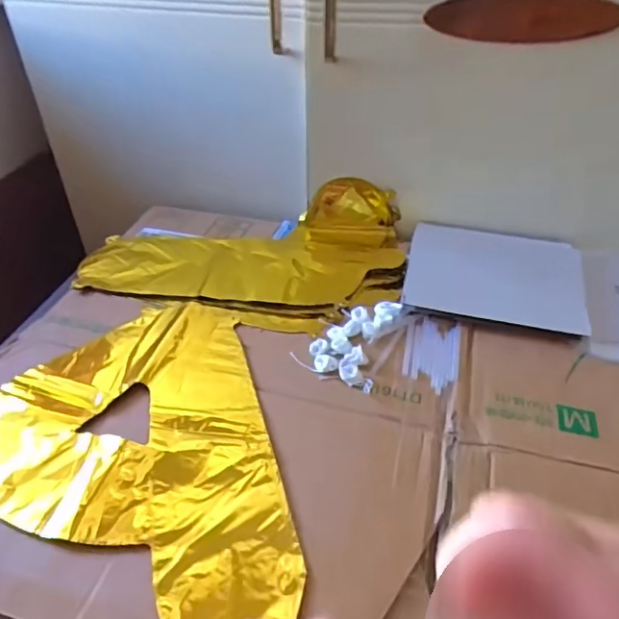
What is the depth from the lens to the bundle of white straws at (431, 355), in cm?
58.0
